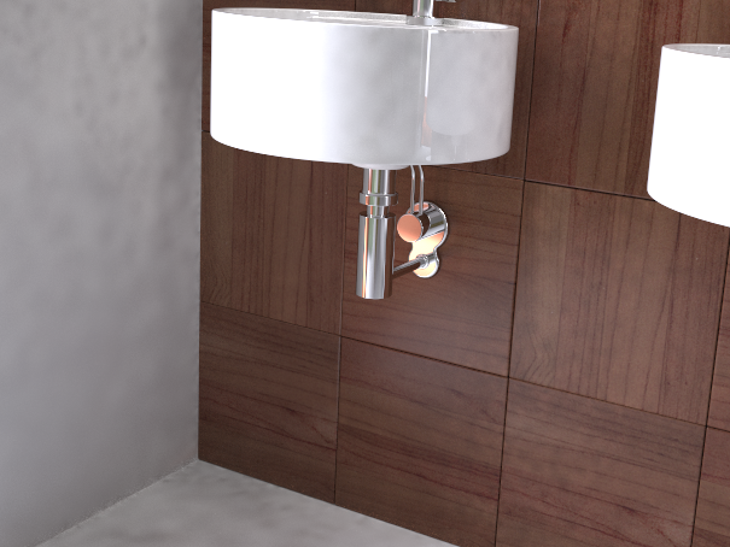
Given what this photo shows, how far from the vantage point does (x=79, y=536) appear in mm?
1812

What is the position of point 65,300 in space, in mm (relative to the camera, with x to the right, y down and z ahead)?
(-469, 41, 1728)

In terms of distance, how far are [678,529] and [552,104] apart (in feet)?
2.17

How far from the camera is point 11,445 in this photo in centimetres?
169

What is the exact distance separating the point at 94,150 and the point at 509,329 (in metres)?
0.71

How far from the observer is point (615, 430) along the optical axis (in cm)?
161

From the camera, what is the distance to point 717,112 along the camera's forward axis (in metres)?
1.04

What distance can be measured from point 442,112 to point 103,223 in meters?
0.70

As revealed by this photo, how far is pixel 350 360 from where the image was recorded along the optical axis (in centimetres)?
185

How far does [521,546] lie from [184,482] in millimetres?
643

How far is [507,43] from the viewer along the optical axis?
4.46 ft

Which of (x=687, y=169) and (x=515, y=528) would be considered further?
(x=515, y=528)

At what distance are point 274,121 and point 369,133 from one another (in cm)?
12

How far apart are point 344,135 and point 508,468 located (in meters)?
0.70

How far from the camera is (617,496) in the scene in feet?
5.35

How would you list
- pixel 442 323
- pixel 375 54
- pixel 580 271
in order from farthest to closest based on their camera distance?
pixel 442 323 > pixel 580 271 > pixel 375 54

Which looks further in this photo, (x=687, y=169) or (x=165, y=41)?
(x=165, y=41)

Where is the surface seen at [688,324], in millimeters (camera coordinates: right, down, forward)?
(463, 74, 1510)

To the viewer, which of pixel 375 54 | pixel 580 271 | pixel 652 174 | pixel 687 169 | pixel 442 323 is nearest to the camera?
pixel 687 169

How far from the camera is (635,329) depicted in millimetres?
1555

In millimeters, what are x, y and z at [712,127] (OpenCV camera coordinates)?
(350, -148, 1052)

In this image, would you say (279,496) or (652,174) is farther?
(279,496)

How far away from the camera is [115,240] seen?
1.79 metres
